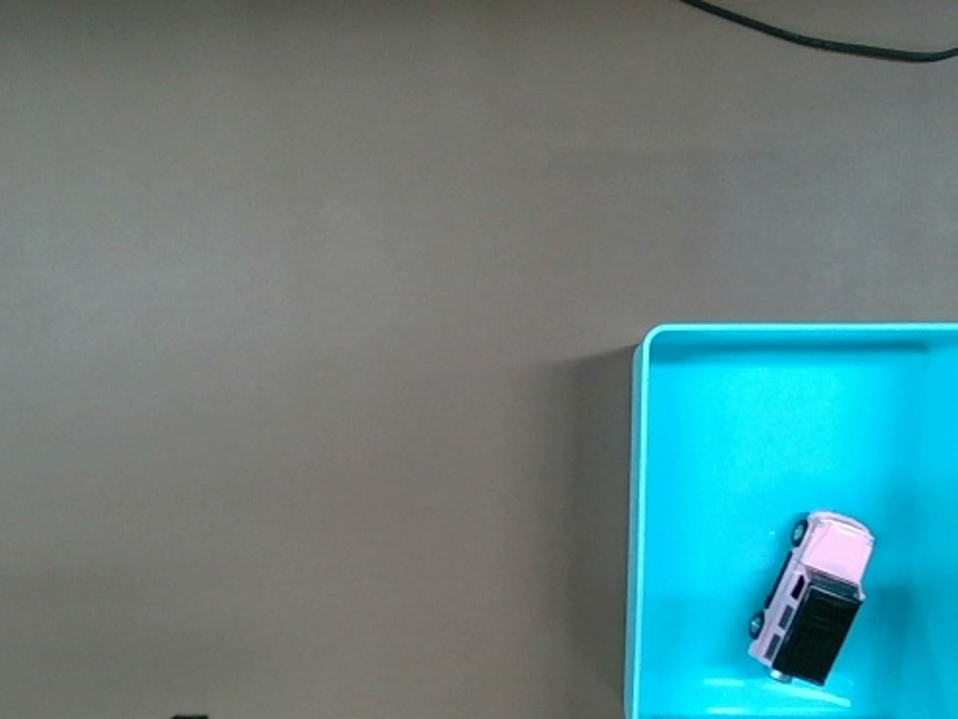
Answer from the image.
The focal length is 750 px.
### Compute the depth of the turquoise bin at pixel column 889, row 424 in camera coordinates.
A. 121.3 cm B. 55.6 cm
B. 55.6 cm

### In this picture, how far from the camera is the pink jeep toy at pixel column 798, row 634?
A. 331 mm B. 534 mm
B. 534 mm

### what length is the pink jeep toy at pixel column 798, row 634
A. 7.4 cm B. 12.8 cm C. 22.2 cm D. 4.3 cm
B. 12.8 cm

